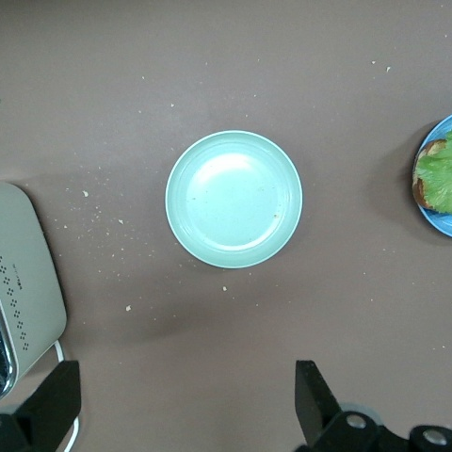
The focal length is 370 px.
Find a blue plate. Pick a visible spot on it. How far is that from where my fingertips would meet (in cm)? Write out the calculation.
Where the fingertips would meet: at (189, 368), depth ≈ 16.4 cm
Blue plate: at (233, 193), depth ≈ 54.3 cm
Ahead = object depth - fingertip depth = 54.3 - 16.4 = 37.9 cm
Right of the fingertips ≈ 4.2 cm
Down from the fingertips ≈ -11.6 cm
Straight-line distance = √(ahead² + right² + down²) = √(37.9² + 4.2² + (-11.6)²) = 39.9 cm
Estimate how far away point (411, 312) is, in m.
0.584
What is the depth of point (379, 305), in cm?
58.0
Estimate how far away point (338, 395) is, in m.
0.596
